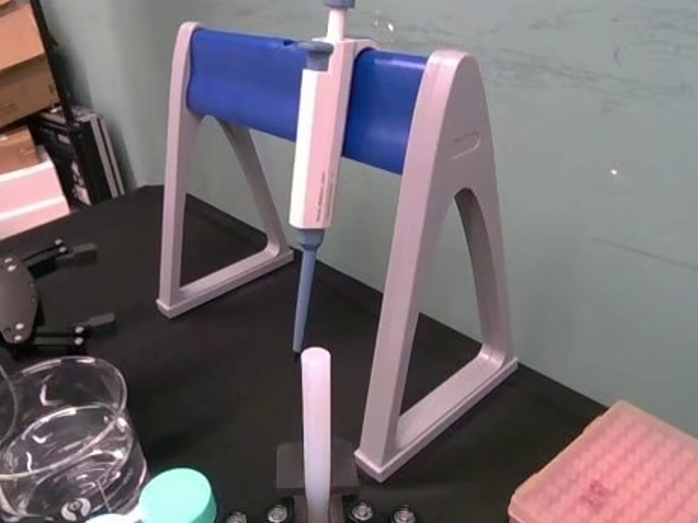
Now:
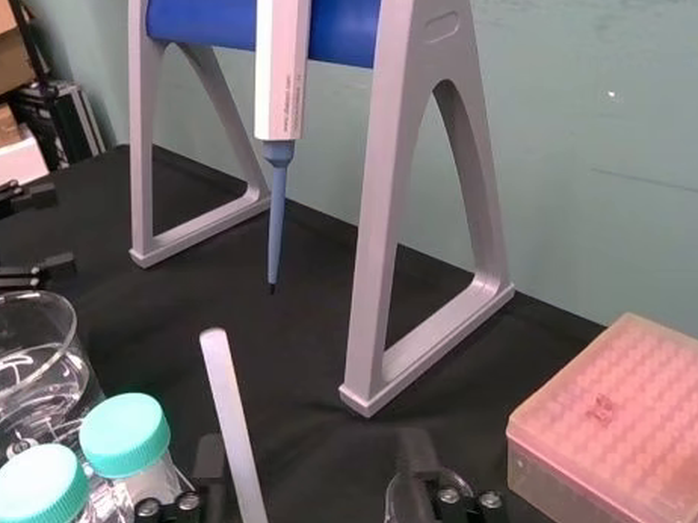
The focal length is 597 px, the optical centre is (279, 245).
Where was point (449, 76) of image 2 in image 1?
[469, 185]
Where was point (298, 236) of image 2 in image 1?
[318, 296]
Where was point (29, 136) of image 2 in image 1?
[46, 160]
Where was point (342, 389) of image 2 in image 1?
[357, 454]
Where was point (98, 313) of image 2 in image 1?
[127, 362]
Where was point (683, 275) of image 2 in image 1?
[677, 344]
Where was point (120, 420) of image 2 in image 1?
[174, 497]
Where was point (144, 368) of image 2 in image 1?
[171, 419]
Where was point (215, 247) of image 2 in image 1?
[236, 300]
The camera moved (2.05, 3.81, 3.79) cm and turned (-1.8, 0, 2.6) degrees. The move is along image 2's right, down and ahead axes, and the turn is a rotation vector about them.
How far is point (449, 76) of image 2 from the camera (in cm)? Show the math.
Same point in image 1: (469, 185)
Lens distortion: small
With the camera's turn undone = (469, 185) rotated by (1.8, 0, -2.6) degrees = (466, 157)
Disparity in y = 157 - 76 = 81 px
Pixels from centre = 157 - 245 = -88 px
Depth = (focal length * move down - pixels from centre * move ahead) / disparity = (597 * 3.81 - (-88) * 3.79) / 81 = (2274.57 - (-333.52)) / 81 = 2608.09 / 81 = 32.2 cm
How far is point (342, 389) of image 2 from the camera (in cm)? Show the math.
Same point in image 1: (357, 454)
Lens distortion: small
With the camera's turn undone = (357, 454) rotated by (1.8, 0, -2.6) degrees = (365, 429)
Disparity in y = 429 - 389 = 40 px
Pixels from centre = 429 - 245 = 184 px
Depth = (focal length * move down - pixels from centre * move ahead) / disparity = (597 * 3.81 - 184 * 3.79) / 40 = (2274.57 - 697.36) / 40 = 1577.21 / 40 = 39.4 cm
